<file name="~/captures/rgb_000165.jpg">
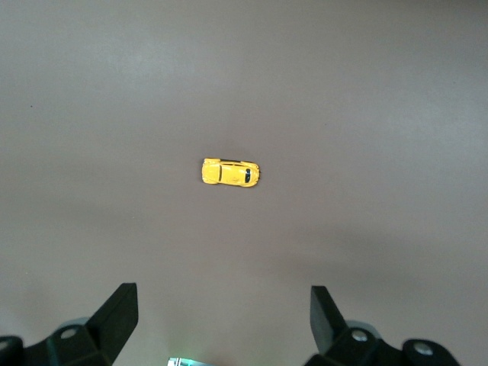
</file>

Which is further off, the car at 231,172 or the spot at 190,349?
The spot at 190,349.
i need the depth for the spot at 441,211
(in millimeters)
Looks like 560 millimeters.
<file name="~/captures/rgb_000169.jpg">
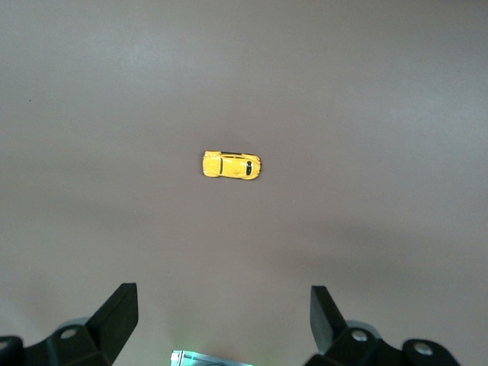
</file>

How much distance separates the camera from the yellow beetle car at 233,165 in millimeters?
Maybe 531 millimeters.
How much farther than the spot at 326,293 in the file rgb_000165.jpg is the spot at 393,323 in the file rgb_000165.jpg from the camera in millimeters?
Estimated 470 millimeters.
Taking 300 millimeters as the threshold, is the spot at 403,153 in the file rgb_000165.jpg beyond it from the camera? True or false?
true
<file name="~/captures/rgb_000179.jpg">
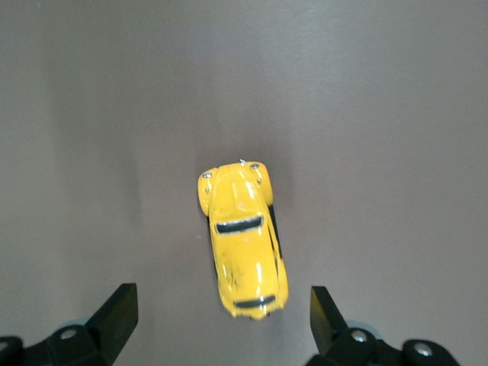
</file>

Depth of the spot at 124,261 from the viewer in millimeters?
It's 213 millimeters away.
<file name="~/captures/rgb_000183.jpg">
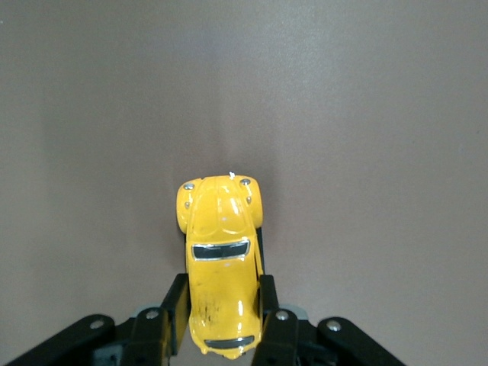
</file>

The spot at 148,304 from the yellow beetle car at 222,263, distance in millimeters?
Looks like 67 millimeters.
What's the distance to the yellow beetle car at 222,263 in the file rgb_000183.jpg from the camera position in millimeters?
148 millimeters from the camera.
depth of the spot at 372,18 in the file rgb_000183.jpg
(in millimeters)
About 182 millimeters.
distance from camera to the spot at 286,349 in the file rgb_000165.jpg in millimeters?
That's 629 millimeters.
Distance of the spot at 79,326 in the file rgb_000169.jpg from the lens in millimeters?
Approximately 115 millimeters.
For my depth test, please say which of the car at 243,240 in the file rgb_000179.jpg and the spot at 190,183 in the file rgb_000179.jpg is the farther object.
That would be the spot at 190,183 in the file rgb_000179.jpg.
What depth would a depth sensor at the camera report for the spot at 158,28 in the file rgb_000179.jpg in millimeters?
203 millimeters, roughly.
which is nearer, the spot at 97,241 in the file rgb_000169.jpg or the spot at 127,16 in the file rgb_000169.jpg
The spot at 127,16 in the file rgb_000169.jpg is nearer.
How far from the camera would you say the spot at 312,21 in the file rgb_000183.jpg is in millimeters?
I'd estimate 181 millimeters.
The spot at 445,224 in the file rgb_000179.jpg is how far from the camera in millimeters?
Roughly 208 millimeters from the viewpoint.
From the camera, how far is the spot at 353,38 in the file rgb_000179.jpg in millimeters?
202 millimeters from the camera.
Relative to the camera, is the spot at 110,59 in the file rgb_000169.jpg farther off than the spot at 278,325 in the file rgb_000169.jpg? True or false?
false
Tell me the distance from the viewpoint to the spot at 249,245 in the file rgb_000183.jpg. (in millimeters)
It's 152 millimeters away.
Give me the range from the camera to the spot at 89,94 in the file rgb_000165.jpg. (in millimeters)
Roughly 553 millimeters from the viewpoint.
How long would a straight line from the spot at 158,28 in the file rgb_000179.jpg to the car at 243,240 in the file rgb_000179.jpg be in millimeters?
About 156 millimeters, straight-line.
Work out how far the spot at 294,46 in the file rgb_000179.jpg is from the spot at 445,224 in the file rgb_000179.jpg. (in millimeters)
Best guess: 165 millimeters.
